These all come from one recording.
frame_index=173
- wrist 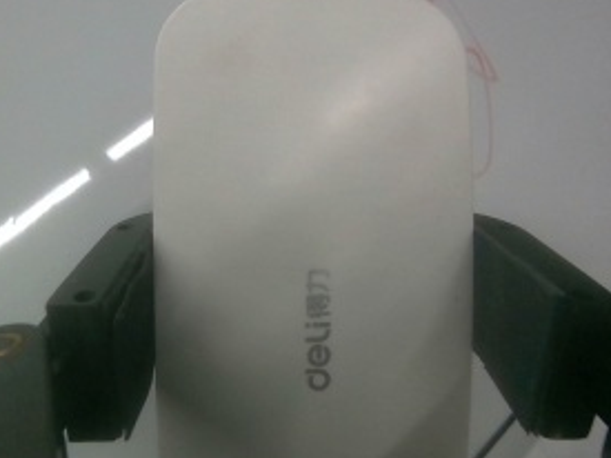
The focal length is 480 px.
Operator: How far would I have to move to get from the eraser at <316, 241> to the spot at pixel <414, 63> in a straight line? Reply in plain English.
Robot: The Euclidean distance from the eraser at <316, 241> to the spot at pixel <414, 63> measures 3.9 centimetres.
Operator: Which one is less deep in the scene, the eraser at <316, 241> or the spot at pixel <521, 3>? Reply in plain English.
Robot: Between the spot at pixel <521, 3> and the eraser at <316, 241>, the nearer to the camera turns out to be the eraser at <316, 241>.
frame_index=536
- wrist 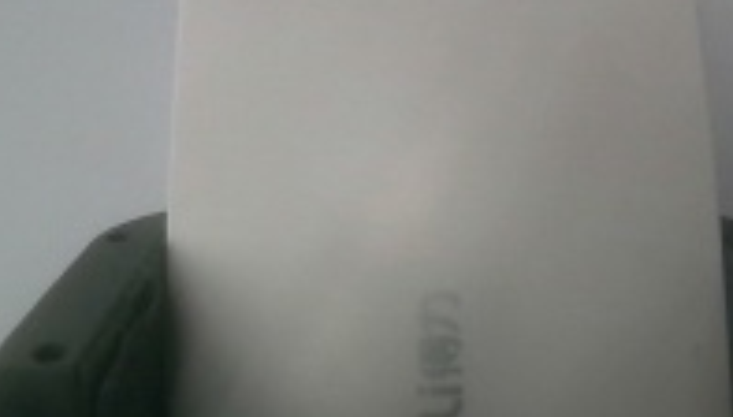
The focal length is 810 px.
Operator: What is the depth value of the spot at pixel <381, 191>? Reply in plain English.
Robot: Looking through the camera, the spot at pixel <381, 191> is about 9.0 centimetres away.
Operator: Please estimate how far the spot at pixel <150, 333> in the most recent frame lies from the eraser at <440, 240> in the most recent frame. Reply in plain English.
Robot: The 3D distance between the spot at pixel <150, 333> in the most recent frame and the eraser at <440, 240> in the most recent frame comes to 3.3 centimetres.
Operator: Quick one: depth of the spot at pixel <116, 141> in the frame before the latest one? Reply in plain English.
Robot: Looking through the camera, the spot at pixel <116, 141> in the frame before the latest one is about 15.5 centimetres away.
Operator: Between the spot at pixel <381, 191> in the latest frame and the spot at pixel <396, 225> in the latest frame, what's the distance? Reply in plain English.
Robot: The spot at pixel <381, 191> in the latest frame and the spot at pixel <396, 225> in the latest frame are 0.4 centimetres apart.
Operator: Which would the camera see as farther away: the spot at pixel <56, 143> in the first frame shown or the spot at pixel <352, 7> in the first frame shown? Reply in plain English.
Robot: Of the spot at pixel <56, 143> in the first frame shown and the spot at pixel <352, 7> in the first frame shown, the one with the larger depth is the spot at pixel <56, 143> in the first frame shown.
